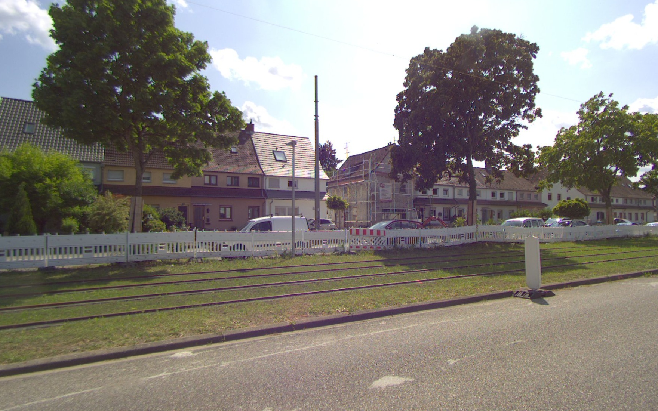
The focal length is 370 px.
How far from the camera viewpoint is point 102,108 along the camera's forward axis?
36.8ft

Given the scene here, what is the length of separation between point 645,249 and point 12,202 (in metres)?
34.2

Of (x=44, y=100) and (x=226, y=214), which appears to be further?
(x=226, y=214)

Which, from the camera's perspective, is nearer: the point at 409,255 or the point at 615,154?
the point at 409,255

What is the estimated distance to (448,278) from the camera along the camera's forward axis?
365 inches

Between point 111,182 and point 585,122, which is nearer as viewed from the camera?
point 111,182

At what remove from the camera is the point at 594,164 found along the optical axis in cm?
3050

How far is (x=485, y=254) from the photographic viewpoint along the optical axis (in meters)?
15.0

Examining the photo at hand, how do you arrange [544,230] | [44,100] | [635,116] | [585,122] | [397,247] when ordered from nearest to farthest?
[44,100]
[397,247]
[544,230]
[635,116]
[585,122]

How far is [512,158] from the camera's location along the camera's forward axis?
898 inches

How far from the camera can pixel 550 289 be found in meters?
7.88

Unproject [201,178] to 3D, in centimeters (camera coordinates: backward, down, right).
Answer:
(-3145, -220, -1083)

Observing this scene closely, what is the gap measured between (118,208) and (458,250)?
1781 cm

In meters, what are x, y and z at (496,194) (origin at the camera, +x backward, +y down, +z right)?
(-50.52, -1.46, 23.05)

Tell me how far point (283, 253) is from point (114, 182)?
65.9ft

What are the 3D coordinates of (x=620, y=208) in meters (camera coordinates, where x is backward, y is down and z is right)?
(-67.80, 0.49, 54.04)

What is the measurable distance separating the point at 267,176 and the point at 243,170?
2.33m

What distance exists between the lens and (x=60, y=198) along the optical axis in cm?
2031

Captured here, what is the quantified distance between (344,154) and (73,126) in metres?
38.2

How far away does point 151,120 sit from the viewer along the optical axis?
13296 mm

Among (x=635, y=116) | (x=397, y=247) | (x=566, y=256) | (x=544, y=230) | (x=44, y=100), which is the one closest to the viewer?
(x=44, y=100)

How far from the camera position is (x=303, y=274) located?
10310mm

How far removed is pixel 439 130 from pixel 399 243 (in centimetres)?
635
